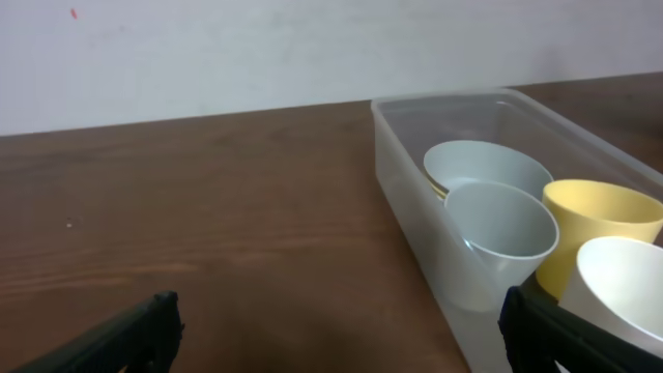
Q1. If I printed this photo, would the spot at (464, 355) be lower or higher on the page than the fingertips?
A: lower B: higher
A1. A

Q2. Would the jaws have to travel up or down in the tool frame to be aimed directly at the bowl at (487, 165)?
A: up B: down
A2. B

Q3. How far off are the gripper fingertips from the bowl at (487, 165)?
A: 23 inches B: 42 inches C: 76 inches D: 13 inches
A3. D

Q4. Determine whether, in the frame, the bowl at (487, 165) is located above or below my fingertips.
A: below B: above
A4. B

